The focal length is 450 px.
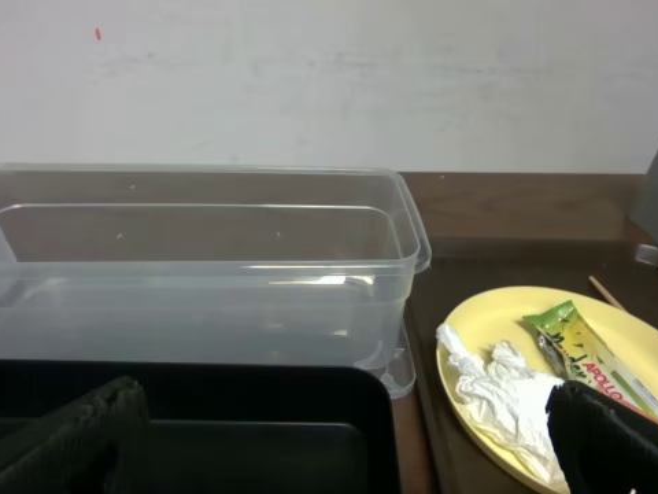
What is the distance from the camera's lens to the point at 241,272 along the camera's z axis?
0.25 meters

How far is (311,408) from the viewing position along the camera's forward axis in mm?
272

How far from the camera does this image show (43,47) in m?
0.52

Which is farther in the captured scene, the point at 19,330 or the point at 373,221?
the point at 373,221

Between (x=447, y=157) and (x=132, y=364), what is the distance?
48.4cm

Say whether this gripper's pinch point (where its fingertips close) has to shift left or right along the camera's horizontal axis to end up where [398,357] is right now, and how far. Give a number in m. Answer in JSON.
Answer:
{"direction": "right", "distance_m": 0.047}

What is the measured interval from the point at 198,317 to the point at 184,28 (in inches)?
15.23

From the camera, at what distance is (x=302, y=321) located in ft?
0.91

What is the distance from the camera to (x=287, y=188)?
359 millimetres

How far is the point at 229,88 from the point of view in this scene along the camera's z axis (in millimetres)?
548

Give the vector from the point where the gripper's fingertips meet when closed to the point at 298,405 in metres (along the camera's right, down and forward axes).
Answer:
(-0.022, 0.062, 0.176)

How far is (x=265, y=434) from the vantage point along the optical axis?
270 millimetres

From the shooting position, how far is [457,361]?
284 mm

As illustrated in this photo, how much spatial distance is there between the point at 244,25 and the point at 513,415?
0.48 meters

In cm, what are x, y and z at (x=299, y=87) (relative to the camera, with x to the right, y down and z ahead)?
(-3.6, -19.7, 55.1)

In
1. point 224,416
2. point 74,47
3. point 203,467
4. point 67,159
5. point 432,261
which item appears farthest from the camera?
point 67,159

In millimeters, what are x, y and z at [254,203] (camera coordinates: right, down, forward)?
(-60, -35, 365)

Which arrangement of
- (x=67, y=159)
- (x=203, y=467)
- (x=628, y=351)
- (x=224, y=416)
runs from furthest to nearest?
(x=67, y=159)
(x=628, y=351)
(x=224, y=416)
(x=203, y=467)

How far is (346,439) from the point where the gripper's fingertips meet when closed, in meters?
0.19

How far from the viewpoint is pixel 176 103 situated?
55.5 cm

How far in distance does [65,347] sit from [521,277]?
37.1 cm

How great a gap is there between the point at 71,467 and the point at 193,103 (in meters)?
0.53

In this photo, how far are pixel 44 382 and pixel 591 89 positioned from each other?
2.178 ft

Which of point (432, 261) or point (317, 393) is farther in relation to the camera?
point (432, 261)

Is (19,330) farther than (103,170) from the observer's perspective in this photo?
No

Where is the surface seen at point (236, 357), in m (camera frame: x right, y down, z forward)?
(-0.061, 0.073, 0.295)

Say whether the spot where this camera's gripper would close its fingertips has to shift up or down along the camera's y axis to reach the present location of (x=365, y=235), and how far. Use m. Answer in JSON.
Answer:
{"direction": "up", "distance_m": 0.044}
